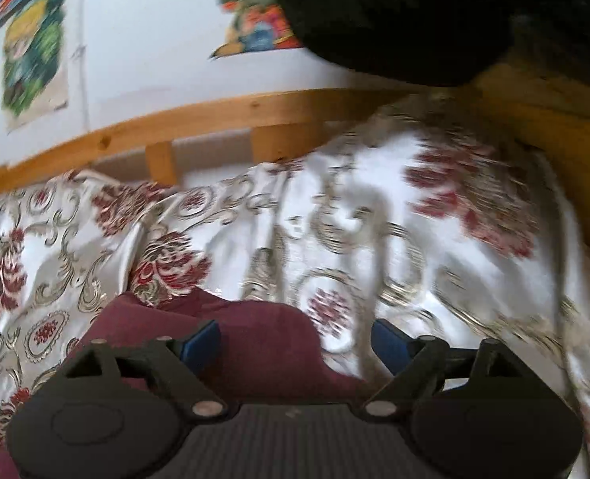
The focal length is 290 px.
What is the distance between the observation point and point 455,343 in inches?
6.48

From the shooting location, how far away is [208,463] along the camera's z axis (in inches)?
1.59

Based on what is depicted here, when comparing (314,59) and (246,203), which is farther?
(314,59)

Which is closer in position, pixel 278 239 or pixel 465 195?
pixel 465 195

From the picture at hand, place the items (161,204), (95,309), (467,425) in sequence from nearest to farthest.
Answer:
(467,425) → (95,309) → (161,204)

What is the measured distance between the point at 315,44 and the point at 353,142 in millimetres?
152

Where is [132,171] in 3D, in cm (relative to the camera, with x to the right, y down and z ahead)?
(-31.4, -13.5, 49.6)

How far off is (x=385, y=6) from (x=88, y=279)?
1.458 ft

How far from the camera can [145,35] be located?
42.7cm

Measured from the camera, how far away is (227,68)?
1.541 feet

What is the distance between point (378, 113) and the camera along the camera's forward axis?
1.194 ft

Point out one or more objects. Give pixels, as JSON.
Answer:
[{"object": "colourful paper posters", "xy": [32, 59]}]

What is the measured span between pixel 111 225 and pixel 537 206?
0.598 m

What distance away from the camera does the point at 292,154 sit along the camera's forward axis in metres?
0.478

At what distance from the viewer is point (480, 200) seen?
0.772 feet

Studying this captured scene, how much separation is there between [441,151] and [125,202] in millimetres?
488

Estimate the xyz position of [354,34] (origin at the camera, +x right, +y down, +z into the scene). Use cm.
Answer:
(5.2, -18.1, 20.9)

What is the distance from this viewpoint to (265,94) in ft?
1.437
